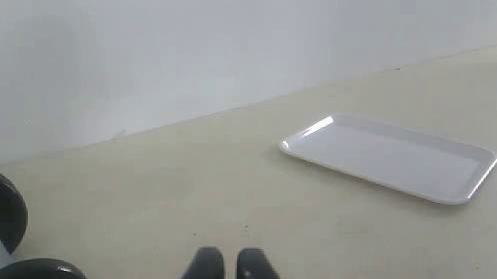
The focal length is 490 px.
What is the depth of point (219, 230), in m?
0.449
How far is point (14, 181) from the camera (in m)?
0.519
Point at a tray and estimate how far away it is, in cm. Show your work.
Position in the image: (391, 156)
Endpoints: (294, 134), (483, 181)
Apparent span = √((483 - 294)² + (181 - 134)²) = 195 px
True span ≈ 23.5 cm
Distance from the camera = focal length × true span / apparent span = 490 × 23.5 / 195 = 59.1 cm
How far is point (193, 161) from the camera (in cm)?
57.6
